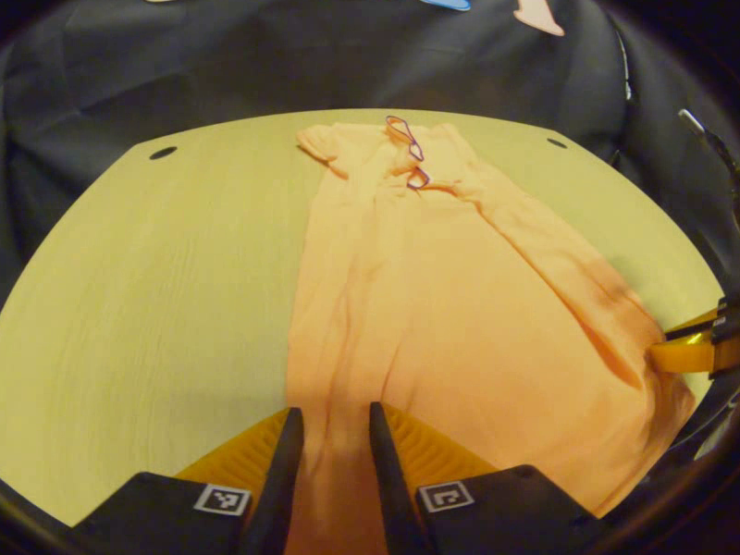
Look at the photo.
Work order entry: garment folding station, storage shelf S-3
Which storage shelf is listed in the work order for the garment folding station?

Shelf S-3

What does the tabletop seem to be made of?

Light wood or wood laminate

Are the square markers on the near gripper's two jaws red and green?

No, they're black and white

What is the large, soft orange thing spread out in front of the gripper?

It is a shirt with a dark-edged collar.

Give me the depth of point 147,465. Measure in centimetres.

10.4cm.

Not the pixel distance, the real one: how far is the dark-edged collar near 408,139 from the pale wooden table near 147,294 in centimetres?

36.4cm.

how far away is the orange shirt near 462,313 from point 289,232
Measure in centimetres.

16.3cm.

